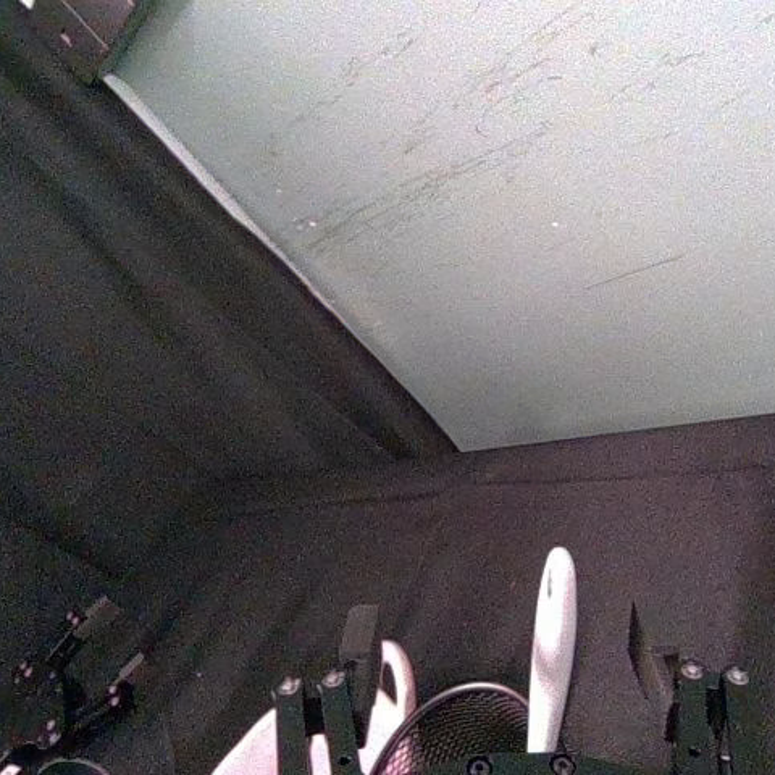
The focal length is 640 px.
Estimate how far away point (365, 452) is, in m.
1.084
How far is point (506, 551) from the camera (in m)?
0.440
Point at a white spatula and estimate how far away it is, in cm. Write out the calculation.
Location: (557, 588)
Endpoints: (533, 648), (574, 652)
Size in the image = sqrt((574 - 533)^2 + (652 - 648)^2) = 41 px
True size: about 1.1 cm
Depth = focal length * true size / size in the image = 640 * 1.1 / 41 = 17.2 cm
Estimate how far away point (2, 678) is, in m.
0.804
